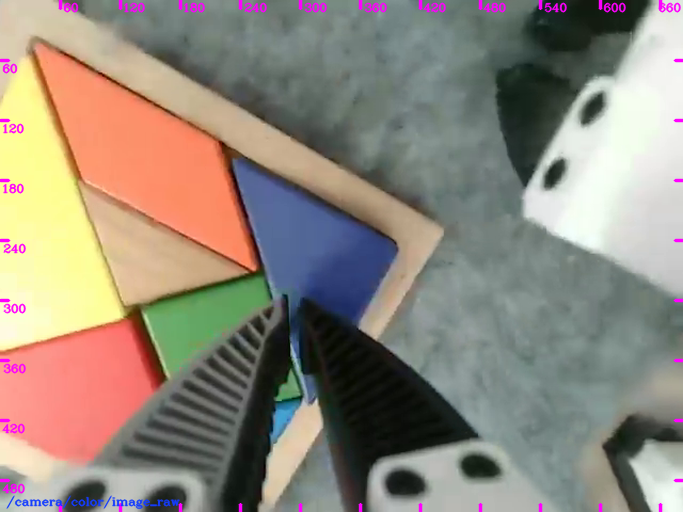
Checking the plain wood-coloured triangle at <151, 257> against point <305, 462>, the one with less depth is the plain wood-coloured triangle at <151, 257>.
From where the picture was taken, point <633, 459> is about 142 millimetres away.
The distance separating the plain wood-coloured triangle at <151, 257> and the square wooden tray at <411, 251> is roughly 67 millimetres.
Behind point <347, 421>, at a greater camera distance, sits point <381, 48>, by 33 millimetres.
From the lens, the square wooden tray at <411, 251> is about 125 millimetres away.
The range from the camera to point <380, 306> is 128 millimetres.
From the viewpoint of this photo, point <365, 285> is 123 millimetres away.
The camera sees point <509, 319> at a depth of 139 millimetres.
